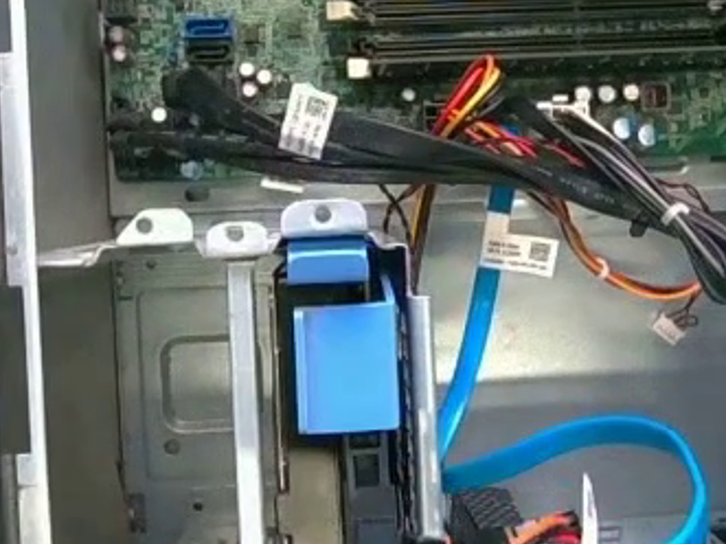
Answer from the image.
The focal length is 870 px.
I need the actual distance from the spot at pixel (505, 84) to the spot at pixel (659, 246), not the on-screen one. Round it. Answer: 9 centimetres
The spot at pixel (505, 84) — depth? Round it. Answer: About 31 centimetres.
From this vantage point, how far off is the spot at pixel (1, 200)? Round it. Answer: Roughly 17 centimetres from the viewpoint.
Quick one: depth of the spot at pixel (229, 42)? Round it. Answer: I'd estimate 31 centimetres.
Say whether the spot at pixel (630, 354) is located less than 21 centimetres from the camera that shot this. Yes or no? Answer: no
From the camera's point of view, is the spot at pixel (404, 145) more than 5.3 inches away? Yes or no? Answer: yes
